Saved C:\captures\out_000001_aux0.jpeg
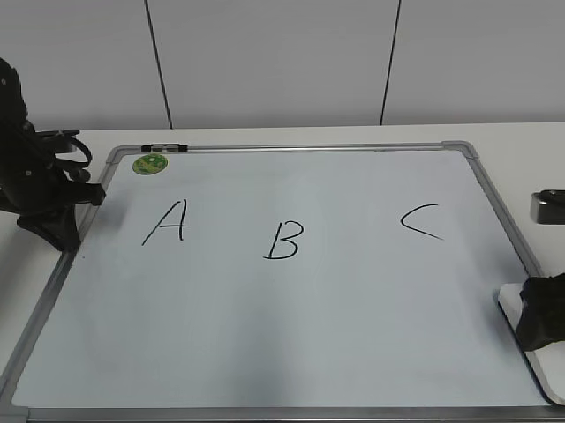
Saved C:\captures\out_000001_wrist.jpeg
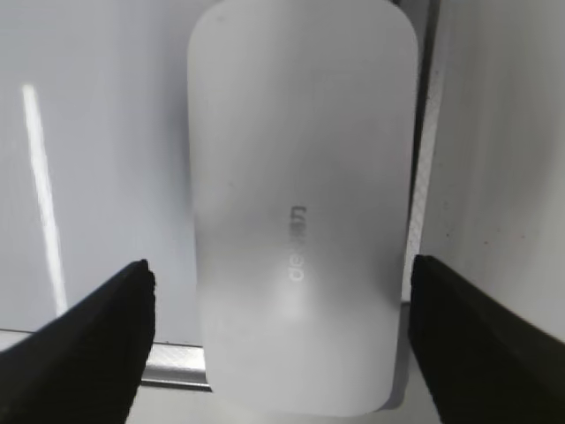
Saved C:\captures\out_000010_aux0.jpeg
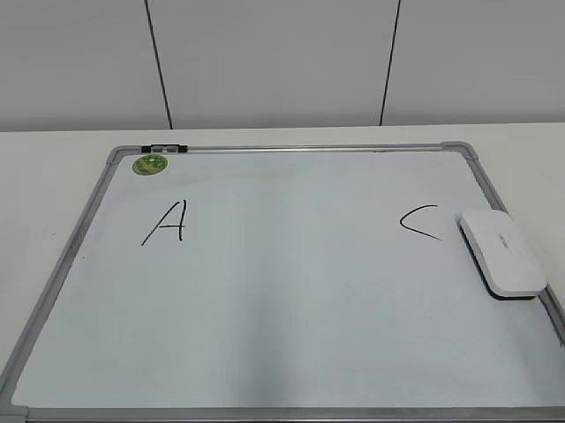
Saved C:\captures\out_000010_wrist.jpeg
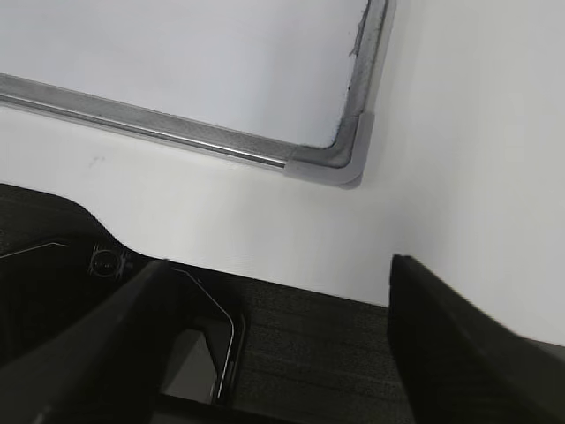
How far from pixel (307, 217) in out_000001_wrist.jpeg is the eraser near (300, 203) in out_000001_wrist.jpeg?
0.5 centimetres

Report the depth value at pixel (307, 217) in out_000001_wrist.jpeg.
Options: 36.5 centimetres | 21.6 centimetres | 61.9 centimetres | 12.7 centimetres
12.7 centimetres

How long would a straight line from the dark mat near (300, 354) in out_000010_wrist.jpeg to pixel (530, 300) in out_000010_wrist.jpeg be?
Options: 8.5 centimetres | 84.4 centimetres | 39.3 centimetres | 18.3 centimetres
84.4 centimetres

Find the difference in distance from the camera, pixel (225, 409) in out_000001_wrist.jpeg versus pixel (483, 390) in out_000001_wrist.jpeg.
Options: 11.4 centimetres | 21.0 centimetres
11.4 centimetres

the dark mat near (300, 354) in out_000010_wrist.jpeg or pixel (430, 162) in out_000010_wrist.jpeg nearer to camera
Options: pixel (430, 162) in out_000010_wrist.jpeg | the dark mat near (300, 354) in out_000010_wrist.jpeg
pixel (430, 162) in out_000010_wrist.jpeg

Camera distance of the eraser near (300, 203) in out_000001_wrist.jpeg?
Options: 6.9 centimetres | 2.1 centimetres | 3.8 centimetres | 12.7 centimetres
12.7 centimetres

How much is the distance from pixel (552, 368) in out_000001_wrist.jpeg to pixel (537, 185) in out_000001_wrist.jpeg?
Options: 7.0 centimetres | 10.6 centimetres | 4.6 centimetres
10.6 centimetres

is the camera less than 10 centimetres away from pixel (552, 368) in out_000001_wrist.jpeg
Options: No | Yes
Yes

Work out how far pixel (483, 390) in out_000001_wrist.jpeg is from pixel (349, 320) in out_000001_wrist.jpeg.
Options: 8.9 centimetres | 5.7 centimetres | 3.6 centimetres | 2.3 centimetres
5.7 centimetres

